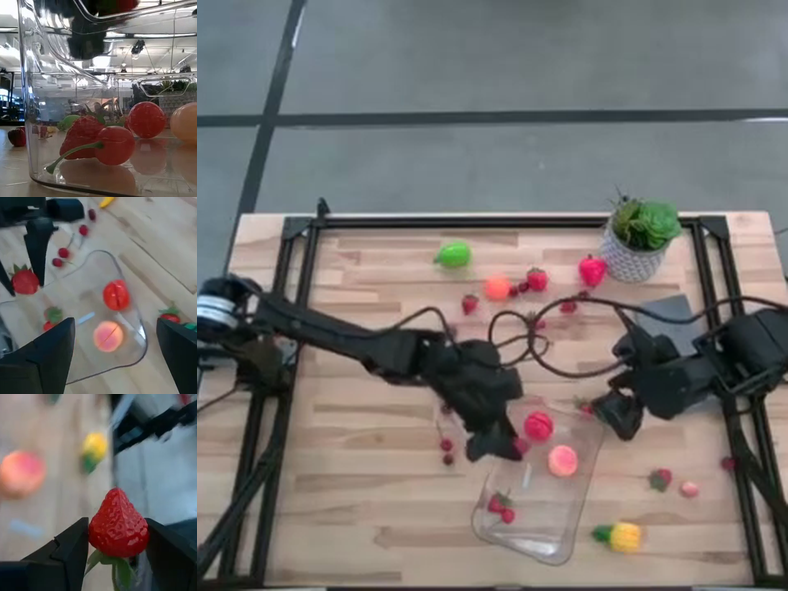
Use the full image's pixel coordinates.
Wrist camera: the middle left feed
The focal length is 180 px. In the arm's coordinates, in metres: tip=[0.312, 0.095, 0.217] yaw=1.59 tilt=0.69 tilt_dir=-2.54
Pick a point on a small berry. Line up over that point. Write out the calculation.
Small berry: at (51, 319)
Going straight down, the gripper lands at: (164, 329)
Gap right in the picture ≈ -0.228 m
Gap up in the picture ≈ 0.020 m
Picture right, in the arm's axes = (cos(yaw), sin(yaw)) = (cos(1.59), sin(1.59)) = (-0.019, 1.000)
Picture up, in the arm's axes = (-sin(yaw), cos(yaw)) = (-1.000, -0.019)
Move = gap right × picture right + gap up × picture up = -0.228 × (-0.019, 1.000) + 0.020 × (-1.000, -0.019) = (-0.016, -0.228) m
Target = tip + move = (0.312, 0.095) + (-0.016, -0.228) = (0.296, -0.133) m
Distance to move = √((-0.016)² + (-0.228)²) = 0.229 m
Lined up to begin with (within 0.02 m)? 0.229 ≥ 0.02, so no
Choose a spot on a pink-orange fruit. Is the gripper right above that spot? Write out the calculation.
Pink-orange fruit: at (107, 336)
Going straight down, the gripper lands at: (164, 329)
Gap right in the picture ≈ -0.088 m
Gap up in the picture ≈ -0.012 m
Picture right, in the arm's axes = (cos(yaw), sin(yaw)) = (cos(1.59), sin(1.59)) = (-0.019, 1.000)
Picture up, in the arm's axes = (-sin(yaw), cos(yaw)) = (-1.000, -0.019)
Move = gap right × picture right + gap up × picture up = -0.088 × (-0.019, 1.000) + (-0.012) × (-1.000, -0.019) = (0.014, -0.088) m
Target = tip + move = (0.312, 0.095) + (0.014, -0.088) = (0.326, 0.007) m
Distance to move = √(0.014² + (-0.088)²) = 0.089 m
Lined up (within 0.02 m)? 0.089 ≥ 0.02, so no
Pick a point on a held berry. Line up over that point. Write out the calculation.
Held berry: at (26, 282)
Going straight down, the gripper lands at: (164, 329)
Gap right in the picture ≈ -0.131 m
Gap up in the picture ≈ 0.053 m
Picture right, in the arm's axes = (cos(yaw), sin(yaw)) = (cos(1.59), sin(1.59)) = (-0.019, 1.000)
Picture up, in the arm's axes = (-sin(yaw), cos(yaw)) = (-1.000, -0.019)
Move = gap right × picture right + gap up × picture up = -0.131 × (-0.019, 1.000) + 0.053 × (-1.000, -0.019) = (-0.051, -0.132) m
Target = tip + move = (0.312, 0.095) + (-0.051, -0.132) = (0.261, -0.037) m
Distance to move = √((-0.051)² + (-0.132)²) = 0.142 m
Lined up to begin with (within 0.02 m)? 0.142 ≥ 0.02, so no
